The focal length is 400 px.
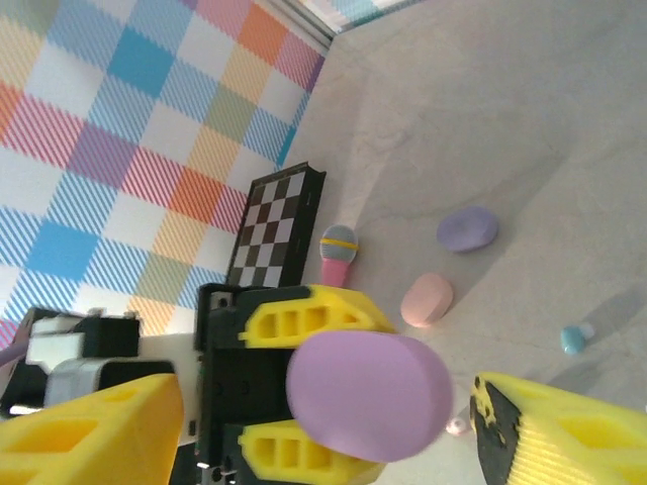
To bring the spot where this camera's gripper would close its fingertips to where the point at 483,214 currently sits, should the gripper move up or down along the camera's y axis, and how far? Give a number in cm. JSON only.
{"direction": "up", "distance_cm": 6.4}

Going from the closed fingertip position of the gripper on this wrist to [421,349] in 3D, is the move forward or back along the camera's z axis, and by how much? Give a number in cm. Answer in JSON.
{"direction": "forward", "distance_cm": 3.5}

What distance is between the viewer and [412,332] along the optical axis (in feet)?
1.433

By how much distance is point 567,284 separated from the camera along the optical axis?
33.4 cm

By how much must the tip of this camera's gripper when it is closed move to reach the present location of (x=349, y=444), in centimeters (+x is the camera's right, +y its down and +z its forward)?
(0.8, 3.1, 3.7)

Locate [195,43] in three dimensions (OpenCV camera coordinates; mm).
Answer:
(-227, -368, 726)

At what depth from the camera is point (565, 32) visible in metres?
0.413

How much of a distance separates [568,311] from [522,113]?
217 millimetres

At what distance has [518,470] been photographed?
7.2 cm

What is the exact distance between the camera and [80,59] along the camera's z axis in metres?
0.632

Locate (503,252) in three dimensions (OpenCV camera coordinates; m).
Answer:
(0.181, 0.008, 0.387)

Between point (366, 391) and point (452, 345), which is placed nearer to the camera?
point (366, 391)

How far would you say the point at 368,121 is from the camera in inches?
24.65

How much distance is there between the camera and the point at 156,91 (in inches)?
27.65

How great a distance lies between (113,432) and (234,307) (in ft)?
0.394

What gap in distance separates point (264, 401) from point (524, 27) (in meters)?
0.494

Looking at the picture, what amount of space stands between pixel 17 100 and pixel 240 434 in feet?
2.215

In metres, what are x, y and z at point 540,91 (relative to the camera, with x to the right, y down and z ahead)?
(0.232, -0.160, 0.412)

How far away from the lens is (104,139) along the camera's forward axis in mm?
670

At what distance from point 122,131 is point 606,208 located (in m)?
0.700

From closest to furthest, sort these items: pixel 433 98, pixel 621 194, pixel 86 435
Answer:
1. pixel 86 435
2. pixel 621 194
3. pixel 433 98

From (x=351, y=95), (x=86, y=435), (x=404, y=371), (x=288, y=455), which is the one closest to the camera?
(x=86, y=435)

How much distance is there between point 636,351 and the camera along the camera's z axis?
0.285 m

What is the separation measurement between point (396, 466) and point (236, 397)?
28.7 cm

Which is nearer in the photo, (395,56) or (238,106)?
(395,56)

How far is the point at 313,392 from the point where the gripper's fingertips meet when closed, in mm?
51
